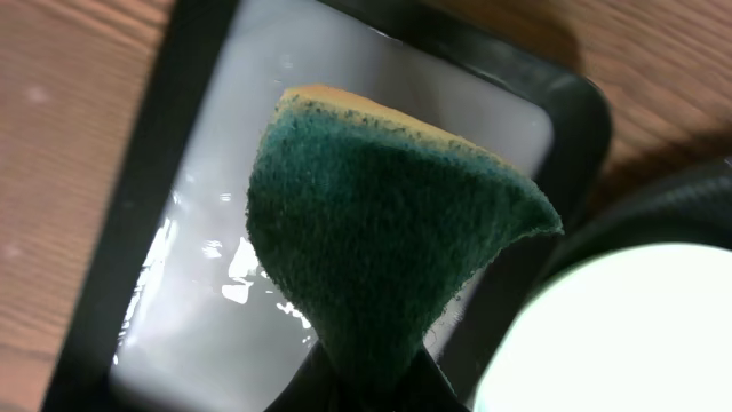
> Does the point at (506,395) lie beyond 0.3 metres of the camera? Return a boolean.
False
> Depth to the point at (679,56), please. Round it.
0.19 metres
> Is the point at (348,383) more in the foreground than the point at (654,204)? Return a boolean.
True
> From where this photo was taken, how far away is the point at (484,55)? Round it.
0.17 metres
> How far does the camera sit from the point at (396,268)? Round it.
0.07 metres
> What's the distance from my viewpoint to the point at (453,187)? Round it.
0.07 metres
> how far is the point at (396,268) from the point at (506,395) in real life
Round it.
0.19 metres
